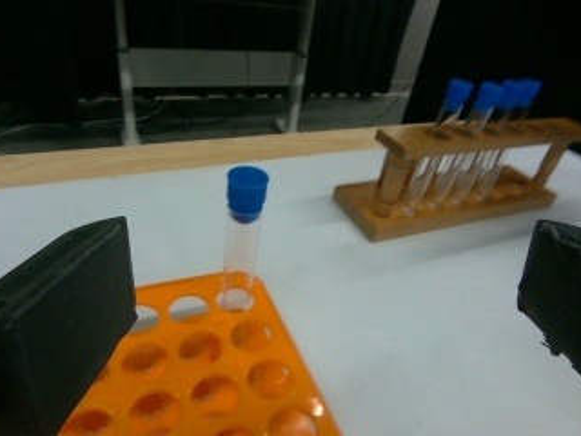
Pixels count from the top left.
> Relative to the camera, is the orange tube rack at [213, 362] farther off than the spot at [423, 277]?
no
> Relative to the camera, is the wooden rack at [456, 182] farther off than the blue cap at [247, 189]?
yes
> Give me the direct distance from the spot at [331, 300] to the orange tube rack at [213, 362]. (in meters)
approx 0.115m
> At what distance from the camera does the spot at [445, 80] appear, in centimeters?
I'd estimate 140.4cm.
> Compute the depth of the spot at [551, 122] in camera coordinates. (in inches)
15.0in or so.
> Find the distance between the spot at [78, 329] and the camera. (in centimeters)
Maybe 6.9cm.
